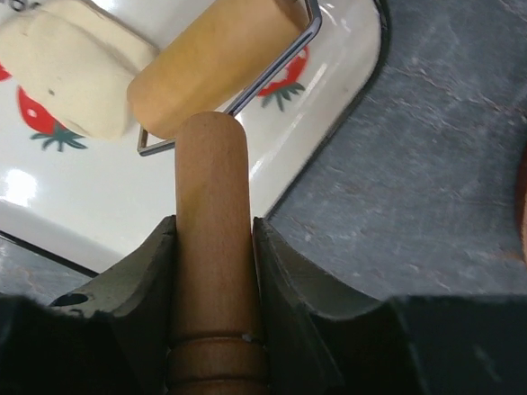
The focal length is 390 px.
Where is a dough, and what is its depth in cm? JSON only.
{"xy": [71, 55], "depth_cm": 22.6}
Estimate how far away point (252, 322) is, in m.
0.109
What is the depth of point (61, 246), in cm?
30.1
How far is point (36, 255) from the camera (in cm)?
31.4
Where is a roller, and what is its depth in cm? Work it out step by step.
Pixel: (236, 39)
Opposite edges: (188, 26), (245, 86)
Span in pixels = √((245 - 188)² + (86 - 26)²) = 83 px
Real span ≈ 3.7 cm
Distance from the camera = focal length × real span / span in pixels = 390 × 3.7 / 83 = 17.4 cm
